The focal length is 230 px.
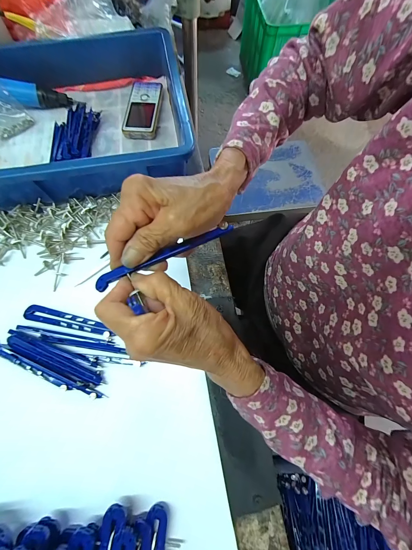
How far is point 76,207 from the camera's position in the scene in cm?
33.5

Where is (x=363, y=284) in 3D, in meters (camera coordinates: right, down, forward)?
(0.143, 0.009, 0.206)

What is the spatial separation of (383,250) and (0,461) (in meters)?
0.444

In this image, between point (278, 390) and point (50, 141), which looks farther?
point (50, 141)

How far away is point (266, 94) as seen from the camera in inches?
8.41

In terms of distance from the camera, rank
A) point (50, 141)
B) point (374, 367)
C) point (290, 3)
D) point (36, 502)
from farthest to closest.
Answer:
point (290, 3)
point (50, 141)
point (36, 502)
point (374, 367)

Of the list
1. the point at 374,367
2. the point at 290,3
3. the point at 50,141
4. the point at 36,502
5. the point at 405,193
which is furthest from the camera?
the point at 290,3

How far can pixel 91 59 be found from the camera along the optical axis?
41.5 centimetres

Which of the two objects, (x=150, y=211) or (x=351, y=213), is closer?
(x=150, y=211)

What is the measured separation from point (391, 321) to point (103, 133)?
0.495 m

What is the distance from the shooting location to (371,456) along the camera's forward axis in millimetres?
183

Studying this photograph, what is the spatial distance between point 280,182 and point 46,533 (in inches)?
48.02

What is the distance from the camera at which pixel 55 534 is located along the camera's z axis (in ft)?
0.645

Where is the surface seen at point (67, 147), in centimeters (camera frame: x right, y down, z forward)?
(-22.7, -20.8, 36.8)

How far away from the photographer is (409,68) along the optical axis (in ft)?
0.526

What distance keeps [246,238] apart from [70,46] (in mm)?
459

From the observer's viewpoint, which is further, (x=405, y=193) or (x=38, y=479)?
(x=38, y=479)

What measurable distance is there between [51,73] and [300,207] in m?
0.950

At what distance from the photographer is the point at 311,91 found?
22.7cm

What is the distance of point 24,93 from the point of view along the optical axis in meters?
0.393

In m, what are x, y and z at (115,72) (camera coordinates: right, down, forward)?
(-0.175, -0.393, 0.438)

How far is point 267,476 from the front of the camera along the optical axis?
0.742 feet

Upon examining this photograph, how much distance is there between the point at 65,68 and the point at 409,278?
2.041ft
